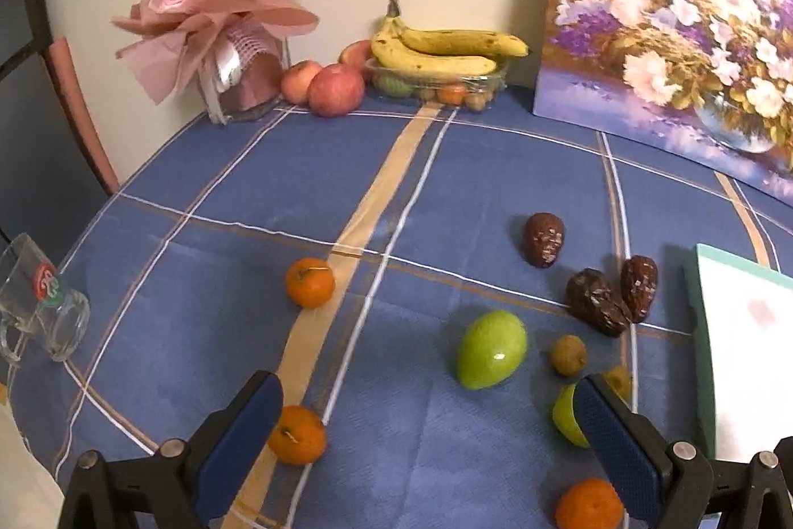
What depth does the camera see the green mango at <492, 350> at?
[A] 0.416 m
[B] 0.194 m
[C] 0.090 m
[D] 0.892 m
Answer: B
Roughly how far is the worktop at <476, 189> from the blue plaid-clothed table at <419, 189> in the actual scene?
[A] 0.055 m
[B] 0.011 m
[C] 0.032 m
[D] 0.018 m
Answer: A
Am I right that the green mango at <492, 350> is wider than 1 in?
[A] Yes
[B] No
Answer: A
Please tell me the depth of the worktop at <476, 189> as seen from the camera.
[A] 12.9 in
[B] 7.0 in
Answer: A
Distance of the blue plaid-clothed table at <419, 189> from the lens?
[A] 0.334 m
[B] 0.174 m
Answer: A
